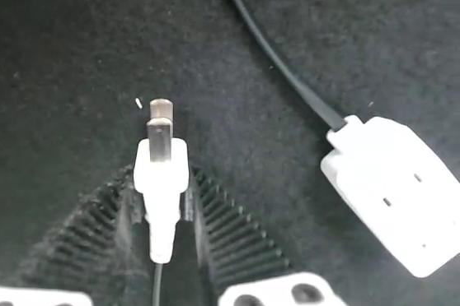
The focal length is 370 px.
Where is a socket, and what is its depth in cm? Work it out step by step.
Pixel: (394, 192)
Endpoints: (362, 220), (436, 155)
Apparent size = √((436 - 362)² + (220 - 155)²) = 98 px
Actual size ≈ 3.0 cm
Depth = focal length · actual size / apparent size = 370 · 3.0 / 98 = 11.3 cm
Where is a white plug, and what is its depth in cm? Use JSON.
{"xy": [157, 164], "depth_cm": 11.0}
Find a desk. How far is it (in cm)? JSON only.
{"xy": [32, 32], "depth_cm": 11.4}
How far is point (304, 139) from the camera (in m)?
0.13
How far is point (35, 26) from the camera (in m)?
0.11
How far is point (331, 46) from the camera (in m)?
0.12
